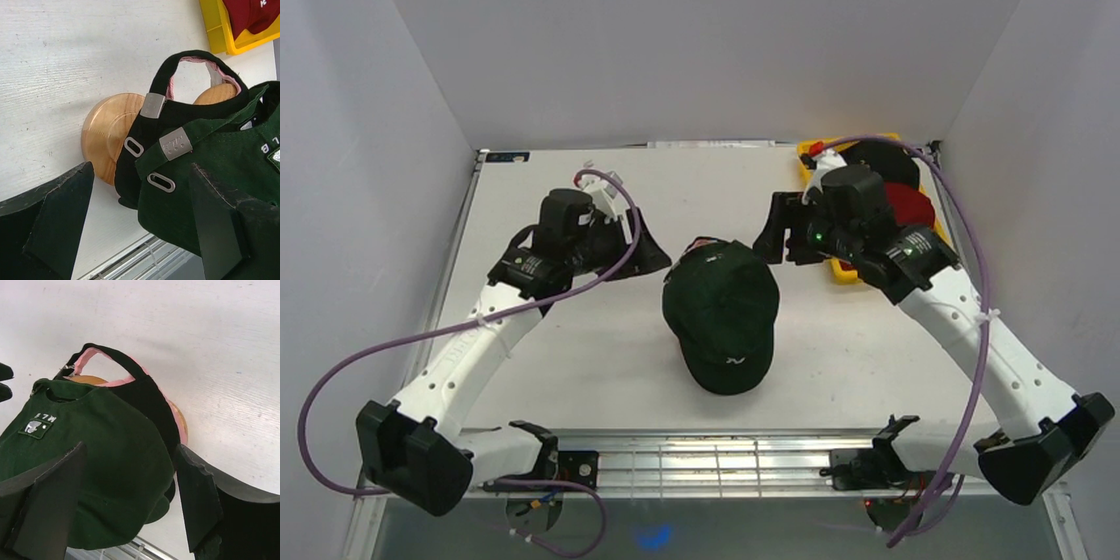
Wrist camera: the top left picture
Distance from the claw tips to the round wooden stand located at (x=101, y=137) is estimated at 20.4cm.
